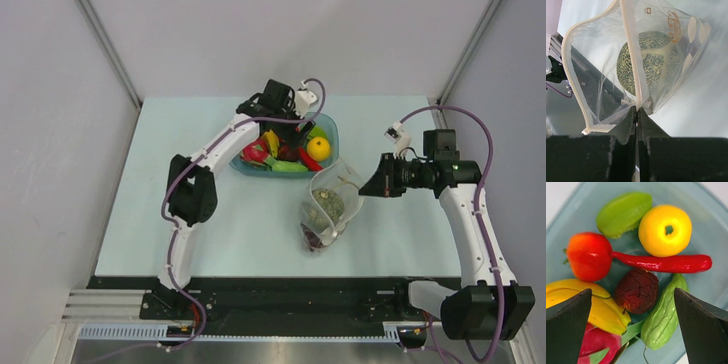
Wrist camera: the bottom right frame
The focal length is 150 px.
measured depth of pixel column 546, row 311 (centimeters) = 8.8
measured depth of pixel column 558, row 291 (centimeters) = 21.2
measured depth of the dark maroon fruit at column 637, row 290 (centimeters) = 20.9
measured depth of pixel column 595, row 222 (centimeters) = 23.3
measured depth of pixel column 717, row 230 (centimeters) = 25.7
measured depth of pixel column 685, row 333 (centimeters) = 11.8
